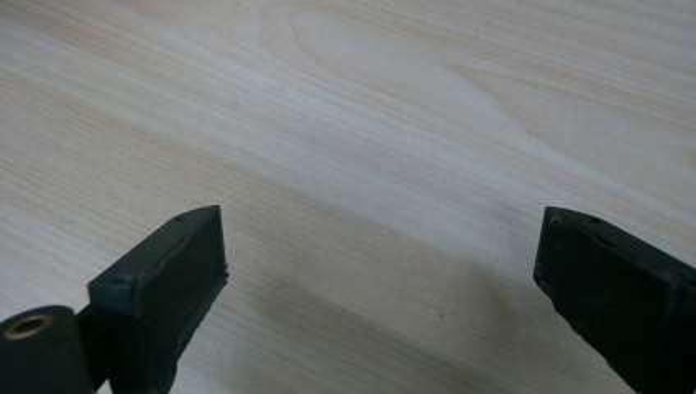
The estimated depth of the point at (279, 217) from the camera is 120 mm.
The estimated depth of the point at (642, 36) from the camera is 139 mm.
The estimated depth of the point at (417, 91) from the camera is 135 mm.
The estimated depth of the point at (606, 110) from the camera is 129 mm.
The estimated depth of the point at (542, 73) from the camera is 136 mm.
